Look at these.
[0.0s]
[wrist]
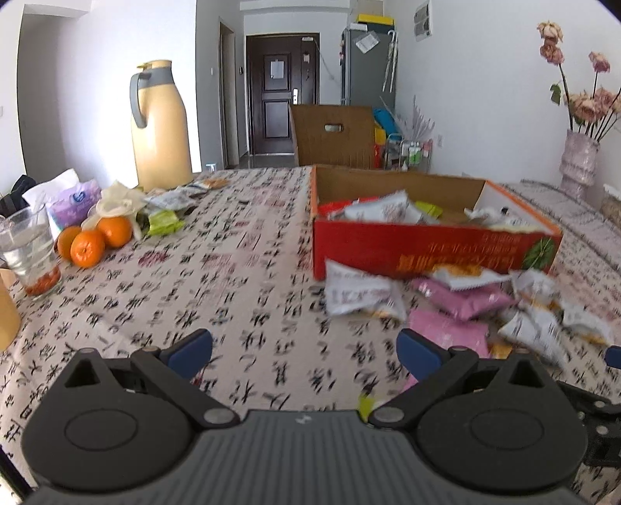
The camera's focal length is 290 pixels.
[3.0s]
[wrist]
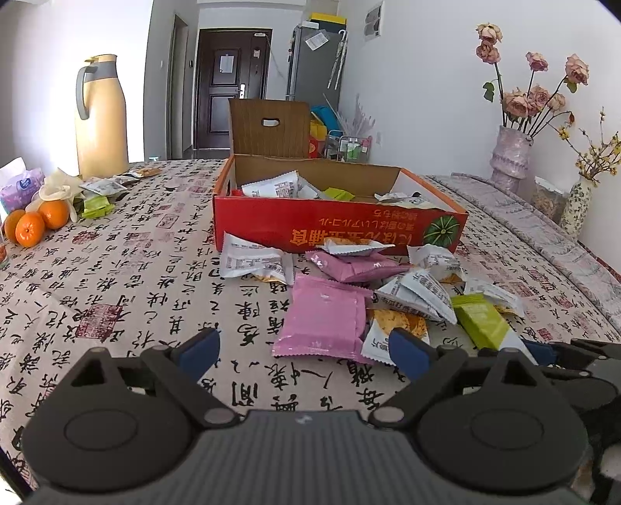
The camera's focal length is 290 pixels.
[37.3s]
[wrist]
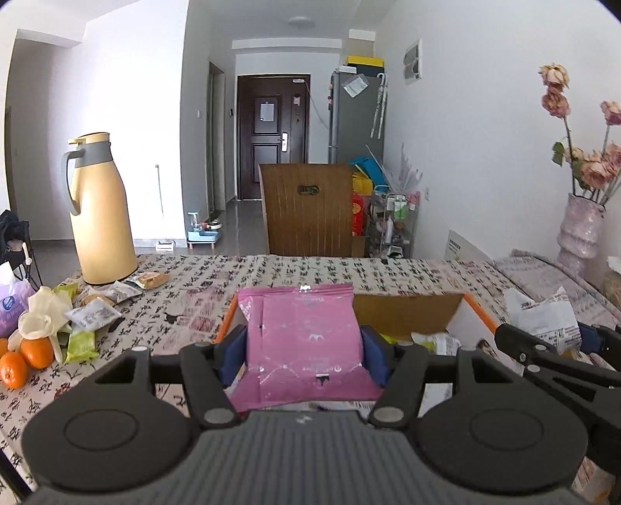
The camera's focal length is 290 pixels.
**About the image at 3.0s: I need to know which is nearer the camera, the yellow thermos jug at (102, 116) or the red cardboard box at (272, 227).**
The red cardboard box, by the look of it.

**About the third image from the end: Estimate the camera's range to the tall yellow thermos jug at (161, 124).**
It's 52.3 cm away.

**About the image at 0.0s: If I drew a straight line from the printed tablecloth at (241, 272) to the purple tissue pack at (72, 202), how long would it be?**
Roughly 32.1 cm.

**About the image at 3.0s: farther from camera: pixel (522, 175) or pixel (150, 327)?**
I think pixel (522, 175).

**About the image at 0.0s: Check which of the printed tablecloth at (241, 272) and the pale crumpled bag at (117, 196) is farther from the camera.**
The pale crumpled bag.

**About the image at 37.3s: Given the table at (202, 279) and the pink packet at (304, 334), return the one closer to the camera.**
The pink packet is in front.

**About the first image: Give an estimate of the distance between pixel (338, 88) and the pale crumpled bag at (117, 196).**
roughly 461.7 cm

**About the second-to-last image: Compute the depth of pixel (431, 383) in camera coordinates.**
The camera is 7.1 cm from pixel (431, 383).

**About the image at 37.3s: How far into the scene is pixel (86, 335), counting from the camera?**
The depth is 32.2 cm.

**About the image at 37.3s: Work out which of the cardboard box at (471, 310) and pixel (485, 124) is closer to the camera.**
The cardboard box at (471, 310) is in front.

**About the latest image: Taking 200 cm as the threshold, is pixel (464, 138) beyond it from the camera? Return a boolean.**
false

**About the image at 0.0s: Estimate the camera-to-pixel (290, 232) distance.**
Roughly 39.9 cm from the viewpoint.

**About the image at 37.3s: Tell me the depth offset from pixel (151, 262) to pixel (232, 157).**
361.3 cm behind.

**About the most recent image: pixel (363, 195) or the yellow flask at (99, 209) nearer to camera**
The closer one is the yellow flask at (99, 209).

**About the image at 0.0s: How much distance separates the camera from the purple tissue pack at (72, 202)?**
Roughly 34.6 cm.

